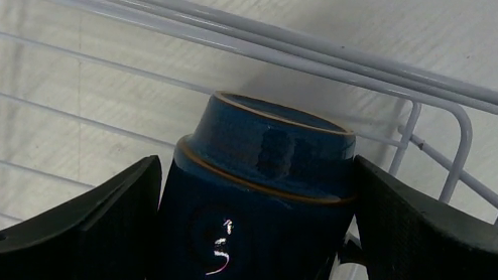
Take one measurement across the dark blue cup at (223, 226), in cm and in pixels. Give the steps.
Physical size: about 5.2 cm
Endpoints: (160, 209), (334, 256)
Size in pixels = sqrt((334 - 160)^2 + (256 - 209)^2) = 180 px
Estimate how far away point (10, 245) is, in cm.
7.2
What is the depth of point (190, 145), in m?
0.118
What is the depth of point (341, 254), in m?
0.123
